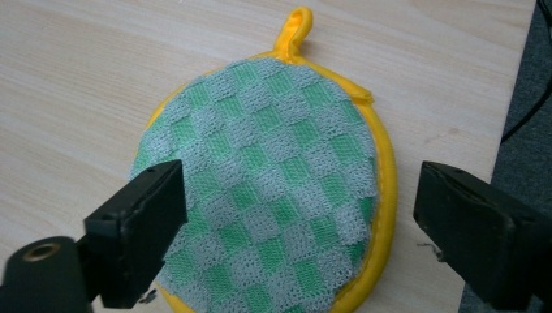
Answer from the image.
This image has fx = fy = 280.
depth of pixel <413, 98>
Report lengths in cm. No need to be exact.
14 centimeters
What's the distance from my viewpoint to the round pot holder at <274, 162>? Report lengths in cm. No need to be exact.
11 centimeters
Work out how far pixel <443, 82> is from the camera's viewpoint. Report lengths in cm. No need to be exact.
14 centimeters
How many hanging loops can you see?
One
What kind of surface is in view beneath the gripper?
A light, wood-grain tabletop
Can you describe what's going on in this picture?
A round pot holder with a green and grey checkered pattern and yellow edging lies on a pale wood-grain table. Black gripper fingers reach in from the left and right sides of the view. A dark cable and a dark grey surface show past the table's edge at the upper right.
